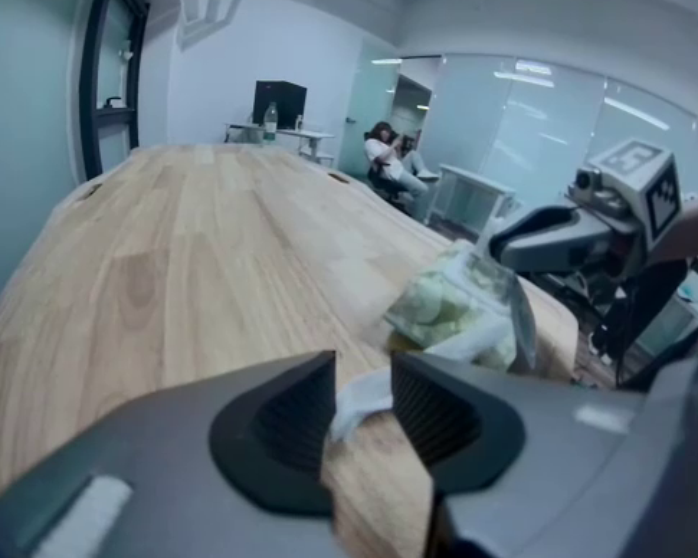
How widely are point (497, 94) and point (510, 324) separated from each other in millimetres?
3355

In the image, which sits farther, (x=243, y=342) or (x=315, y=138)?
(x=315, y=138)

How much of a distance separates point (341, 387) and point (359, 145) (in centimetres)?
402.6

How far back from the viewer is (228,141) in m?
2.137

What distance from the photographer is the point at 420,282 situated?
0.567 ft

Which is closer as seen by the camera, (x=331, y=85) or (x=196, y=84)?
(x=196, y=84)

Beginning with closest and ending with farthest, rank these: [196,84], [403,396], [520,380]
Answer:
[520,380] → [403,396] → [196,84]

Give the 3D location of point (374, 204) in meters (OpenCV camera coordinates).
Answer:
(0.061, -0.177, 0.494)

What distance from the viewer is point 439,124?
256.3 cm

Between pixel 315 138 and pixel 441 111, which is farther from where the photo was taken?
pixel 441 111

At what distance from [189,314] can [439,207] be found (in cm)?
330.3

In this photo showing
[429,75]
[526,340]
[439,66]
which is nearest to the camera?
[526,340]

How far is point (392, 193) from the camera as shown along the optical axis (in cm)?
240.1

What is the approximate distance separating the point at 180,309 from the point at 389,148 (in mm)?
2512

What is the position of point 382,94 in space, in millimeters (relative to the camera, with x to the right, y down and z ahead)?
(534, -3198, 2917)

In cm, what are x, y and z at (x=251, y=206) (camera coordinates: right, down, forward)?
(-18.3, -13.0, 37.0)

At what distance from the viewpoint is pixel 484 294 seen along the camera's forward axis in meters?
0.163

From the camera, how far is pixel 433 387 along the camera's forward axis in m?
0.079

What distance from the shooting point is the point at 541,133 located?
1582 millimetres

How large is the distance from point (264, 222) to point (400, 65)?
14.808ft

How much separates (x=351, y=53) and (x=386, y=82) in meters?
0.845

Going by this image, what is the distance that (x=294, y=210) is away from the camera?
386mm

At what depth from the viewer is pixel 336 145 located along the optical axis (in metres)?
3.147
